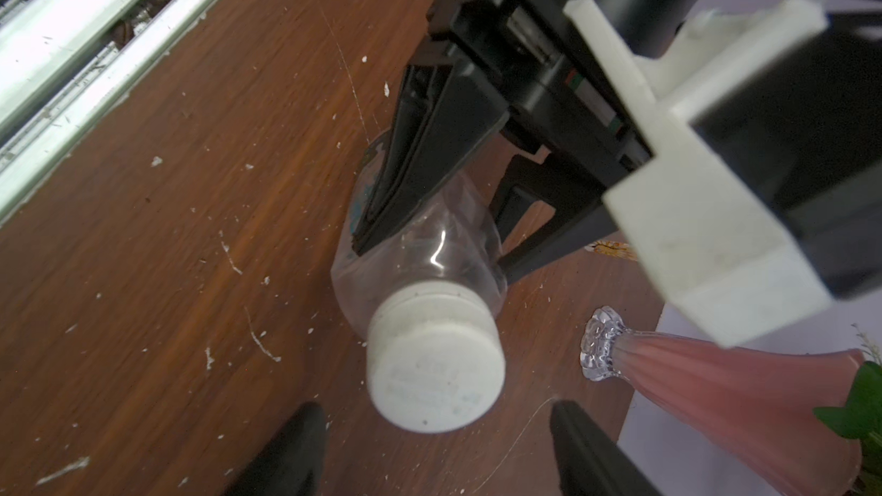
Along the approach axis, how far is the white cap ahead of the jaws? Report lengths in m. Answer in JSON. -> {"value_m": 0.010}
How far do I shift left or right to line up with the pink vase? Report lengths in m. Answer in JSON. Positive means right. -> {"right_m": 0.290}
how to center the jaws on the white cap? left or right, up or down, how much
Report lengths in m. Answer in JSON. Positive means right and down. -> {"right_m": 0.003, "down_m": -0.009}
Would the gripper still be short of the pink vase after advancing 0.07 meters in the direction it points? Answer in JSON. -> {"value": true}
